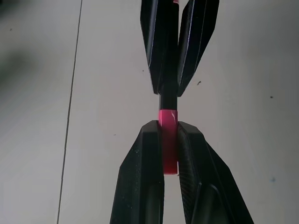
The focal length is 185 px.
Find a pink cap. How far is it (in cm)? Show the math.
Pixel: (168, 139)
Endpoints: (168, 109), (168, 174)
Span in the image = 174 - 109 = 65 px
Real span: about 3.3 cm
Depth = focal length * real span / span in the image = 185 * 3.3 / 65 = 9.4 cm
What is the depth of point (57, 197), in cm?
19.8
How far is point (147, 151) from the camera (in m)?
0.069
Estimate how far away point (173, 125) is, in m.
0.093
